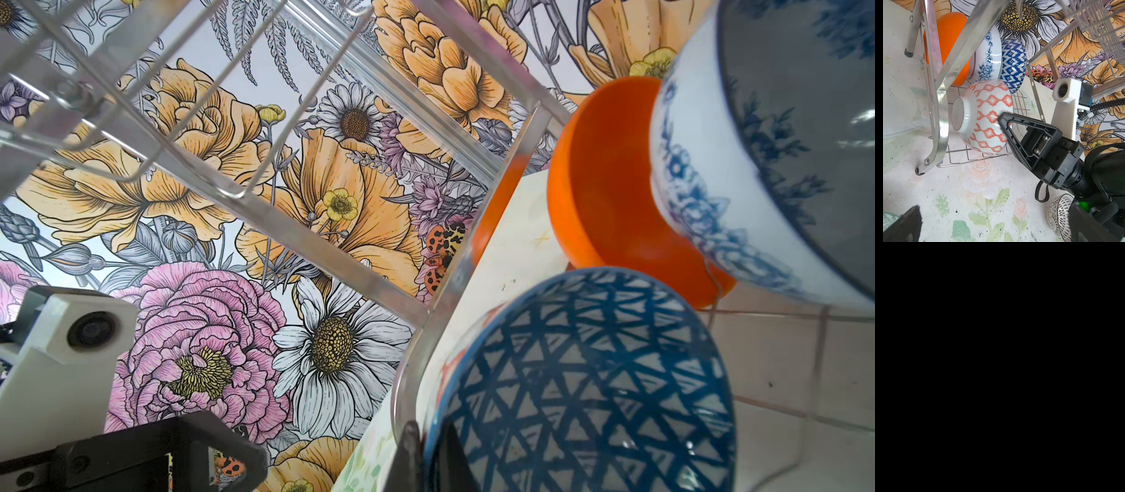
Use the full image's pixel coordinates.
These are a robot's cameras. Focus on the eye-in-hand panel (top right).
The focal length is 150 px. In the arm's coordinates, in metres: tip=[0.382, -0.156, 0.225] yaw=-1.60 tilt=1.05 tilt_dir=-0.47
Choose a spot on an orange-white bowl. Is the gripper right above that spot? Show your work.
Orange-white bowl: pixel (986, 116)
Where the gripper would land: (916, 209)
Offset right in the picture ≈ 0.030 m
Offset up in the picture ≈ 0.103 m
Picture right, in the arm's axes = (cos(yaw), sin(yaw)) = (cos(-1.60), sin(-1.60)) = (-0.029, -1.000)
Picture up, in the arm's axes = (-sin(yaw), cos(yaw)) = (1.000, -0.029)
Move = offset right × picture right + offset up × picture up = 0.030 × (-0.029, -1.000) + 0.103 × (1.000, -0.029) = (0.102, -0.033) m
Goal = tip + move = (0.382, -0.156) + (0.102, -0.033) = (0.484, -0.189) m
Length of the move = √(0.102² + (-0.033)²) = 0.107 m
Lined up (within 0.02 m)? 0.107 ≥ 0.02, so no
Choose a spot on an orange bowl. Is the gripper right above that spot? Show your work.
Orange bowl: pixel (949, 39)
Where the gripper would land: (916, 209)
Offset right in the picture ≈ -0.027 m (measured parallel to the ground, though from here the point appears right of the landing spot)
Offset up in the picture ≈ 0.214 m
Picture right, in the arm's axes = (cos(yaw), sin(yaw)) = (cos(-1.60), sin(-1.60)) = (-0.029, -1.000)
Picture up, in the arm's axes = (-sin(yaw), cos(yaw)) = (1.000, -0.029)
Move = offset right × picture right + offset up × picture up = -0.027 × (-0.029, -1.000) + 0.214 × (1.000, -0.029) = (0.215, 0.021) m
Goal = tip + move = (0.382, -0.156) + (0.215, 0.021) = (0.597, -0.135) m
Length of the move = √(0.215² + 0.021²) = 0.216 m
Lined up (within 0.02 m)? 0.216 ≥ 0.02, so no
